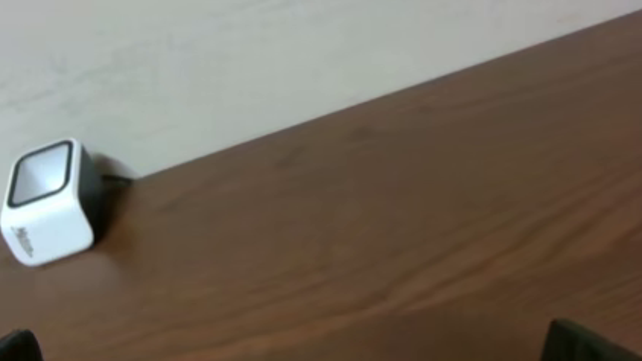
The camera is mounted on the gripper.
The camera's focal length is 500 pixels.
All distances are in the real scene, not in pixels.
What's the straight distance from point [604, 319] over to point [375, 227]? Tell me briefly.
Approximately 6.5 inches.
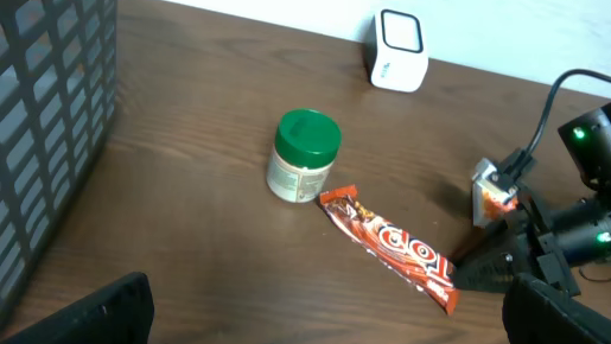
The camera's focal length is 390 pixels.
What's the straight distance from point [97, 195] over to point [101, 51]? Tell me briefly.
Approximately 5.5 inches.
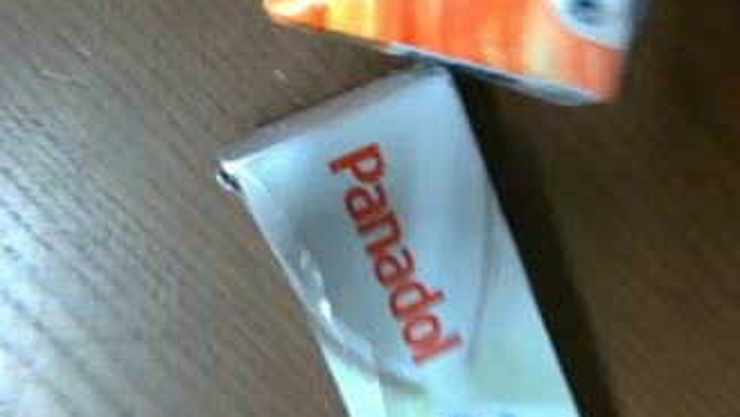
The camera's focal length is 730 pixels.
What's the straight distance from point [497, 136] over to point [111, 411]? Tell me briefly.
Approximately 4.5 inches.
